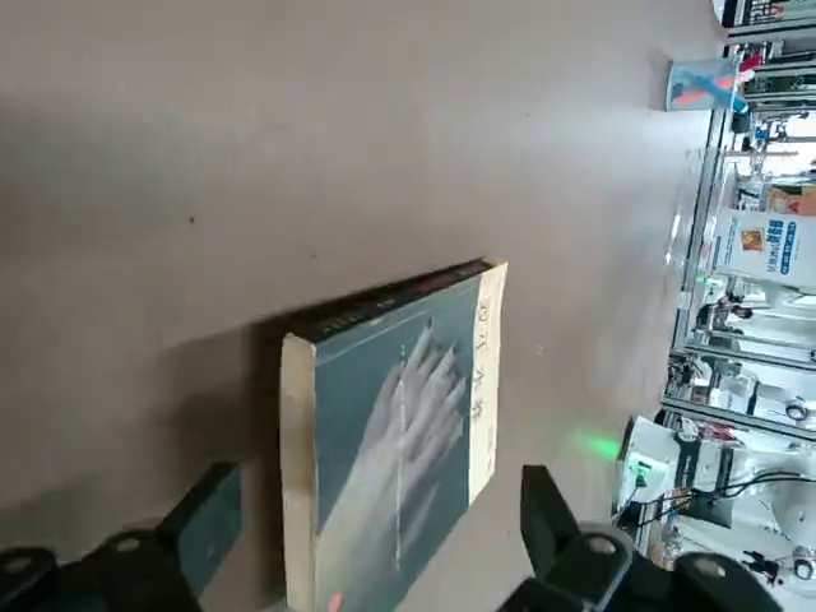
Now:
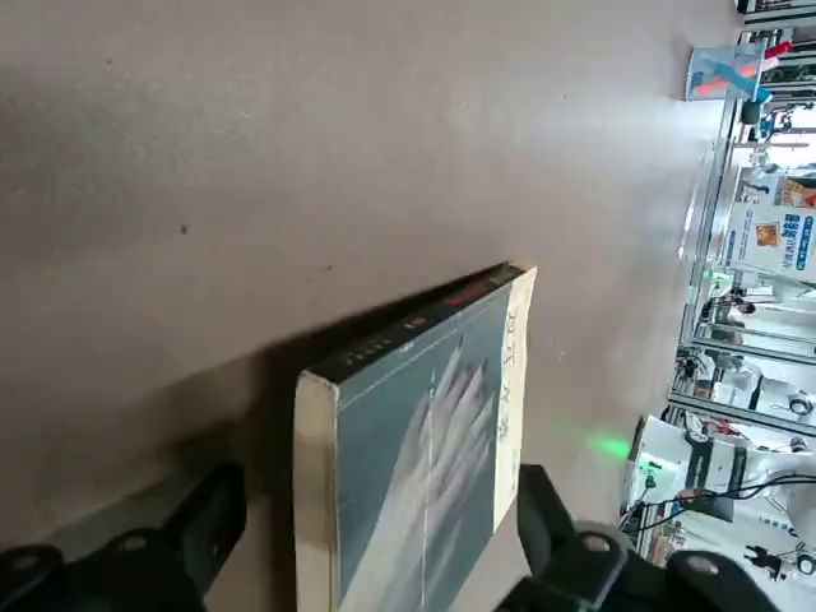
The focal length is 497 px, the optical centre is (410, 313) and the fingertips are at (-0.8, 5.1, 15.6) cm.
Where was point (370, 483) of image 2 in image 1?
[344, 435]
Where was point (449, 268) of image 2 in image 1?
[421, 263]
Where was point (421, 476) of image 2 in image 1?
[394, 437]
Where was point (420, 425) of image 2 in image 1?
[391, 391]
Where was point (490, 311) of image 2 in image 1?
[460, 299]
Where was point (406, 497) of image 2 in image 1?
[379, 453]
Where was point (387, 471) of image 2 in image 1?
[360, 426]
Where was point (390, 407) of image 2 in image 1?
[363, 371]
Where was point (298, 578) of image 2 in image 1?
[285, 522]
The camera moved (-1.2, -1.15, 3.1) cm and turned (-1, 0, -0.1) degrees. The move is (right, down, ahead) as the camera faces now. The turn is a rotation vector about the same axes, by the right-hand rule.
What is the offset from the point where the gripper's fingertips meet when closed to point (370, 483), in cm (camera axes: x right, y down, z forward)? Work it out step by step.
In image 1: (344, 435)
Lens distortion: small
Without the rotation = (344, 435) rotated by (1, 0, 0.1) degrees = (344, 426)
Disparity in y = 426 - 483 = -57 px
Pixels from centre = 426 - 313 = 113 px
Depth = (focal length * move down - pixels from centre * move ahead) / disparity = (497 * (-1.15) - 113 * 3.1) / (-57) = (-571.55 - 350.3) / (-57) = -921.85 / (-57) = 16.2 cm
Right of the camera = (x - centre x) * depth / focal length = (370 - 410) * 16.2 / 497 = -1.3 cm
Down from the camera = (y - centre y) * depth / focal length = (483 - 313) * 16.2 / 497 = 5.5 cm
From the fingertips = (right, down, depth) - fingertips = (-1.3, 5.5, 16.2) - (-0.8, 5.1, 15.6) = (-0.5, 0.4, 0.6) cm
Between the fingers? maybe
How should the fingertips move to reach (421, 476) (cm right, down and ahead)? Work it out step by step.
In image 1: (394, 437)
Lens distortion: small
Without the rotation = (394, 437) rotated by (1, 0, 0.1) degrees = (394, 428)
Disparity in y = 428 - 476 = -48 px
Pixels from centre = 428 - 313 = 115 px
Depth = (focal length * move down - pixels from centre * move ahead) / disparity = (497 * (-1.15) - 115 * 3.1) / (-48) = (-571.55 - 356.5) / (-48) = -928.05 / (-48) = 19.3 cm
Right of the camera = (x - centre x) * depth / focal length = (421 - 410) * 19.3 / 497 = 0.4 cm
Down from the camera = (y - centre y) * depth / focal length = (476 - 313) * 19.3 / 497 = 6.3 cm
From the fingertips = (right, down, depth) - fingertips = (0.4, 6.3, 19.3) - (-0.8, 5.1, 15.6) = (1.2, 1.2, 3.7) cm
Between the fingers? no
